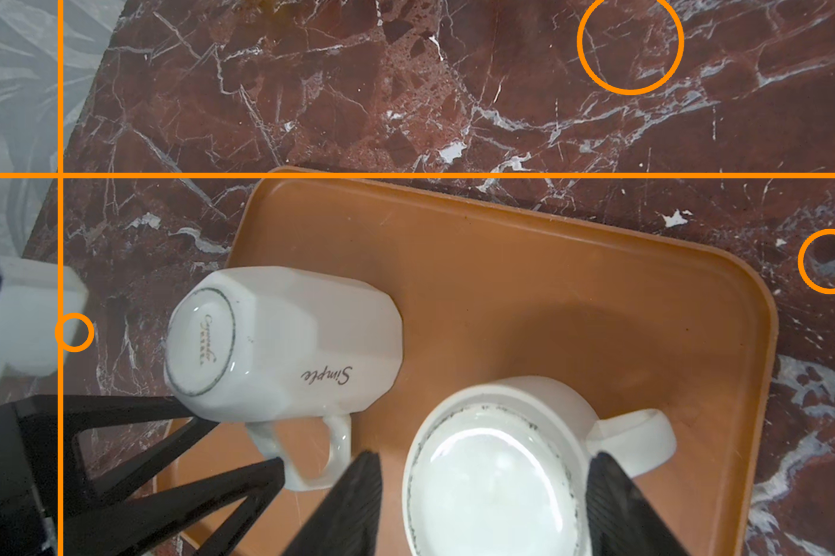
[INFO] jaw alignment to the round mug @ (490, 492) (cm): 0.6 to the right / 6.2 down
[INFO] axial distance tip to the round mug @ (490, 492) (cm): 3.5
